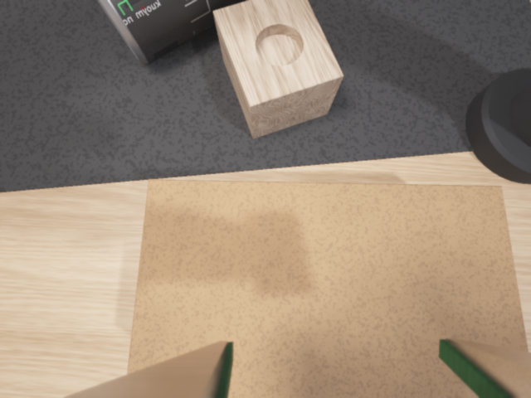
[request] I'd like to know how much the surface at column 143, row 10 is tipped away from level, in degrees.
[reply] 53°
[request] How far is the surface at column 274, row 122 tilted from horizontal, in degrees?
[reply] 90°
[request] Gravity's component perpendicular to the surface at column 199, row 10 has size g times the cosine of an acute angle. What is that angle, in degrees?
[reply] 82°
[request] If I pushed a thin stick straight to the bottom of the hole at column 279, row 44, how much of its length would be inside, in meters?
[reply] 0.009 m
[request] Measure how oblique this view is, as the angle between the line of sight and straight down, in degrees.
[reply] 12°
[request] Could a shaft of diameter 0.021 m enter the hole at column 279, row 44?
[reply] yes
